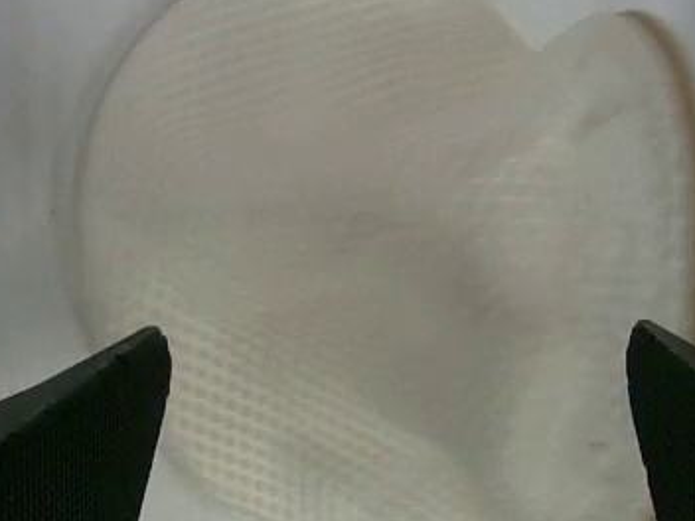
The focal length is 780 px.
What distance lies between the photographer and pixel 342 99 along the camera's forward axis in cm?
23.1

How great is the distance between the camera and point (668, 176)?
0.15 m

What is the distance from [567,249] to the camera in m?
0.16

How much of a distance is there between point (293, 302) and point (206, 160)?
5.0 centimetres

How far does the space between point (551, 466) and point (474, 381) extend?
25 millimetres

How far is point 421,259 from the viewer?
161 mm

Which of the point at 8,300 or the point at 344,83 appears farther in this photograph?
the point at 344,83

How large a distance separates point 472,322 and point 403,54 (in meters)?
0.11

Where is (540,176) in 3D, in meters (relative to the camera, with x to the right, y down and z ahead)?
(0.040, -0.017, 0.156)

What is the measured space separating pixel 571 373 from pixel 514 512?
0.04m

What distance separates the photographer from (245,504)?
0.748ft

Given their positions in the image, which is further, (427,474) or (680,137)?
(427,474)

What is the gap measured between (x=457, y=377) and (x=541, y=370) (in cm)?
1.9

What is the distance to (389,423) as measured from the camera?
19.5cm

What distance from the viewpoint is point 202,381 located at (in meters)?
0.21

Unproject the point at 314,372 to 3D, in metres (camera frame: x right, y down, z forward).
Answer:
(-0.008, 0.028, 0.199)

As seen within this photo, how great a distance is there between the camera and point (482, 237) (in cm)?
15.5

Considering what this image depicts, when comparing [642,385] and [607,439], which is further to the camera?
[607,439]

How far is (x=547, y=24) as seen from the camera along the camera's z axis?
1.048ft

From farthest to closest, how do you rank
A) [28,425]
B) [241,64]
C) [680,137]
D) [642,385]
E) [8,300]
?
[241,64]
[8,300]
[680,137]
[642,385]
[28,425]

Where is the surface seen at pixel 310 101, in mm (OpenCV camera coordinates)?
(-11, -47, 229)

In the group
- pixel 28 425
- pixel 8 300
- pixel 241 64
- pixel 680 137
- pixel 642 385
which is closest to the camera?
pixel 28 425

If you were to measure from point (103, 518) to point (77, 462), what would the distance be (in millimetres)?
14
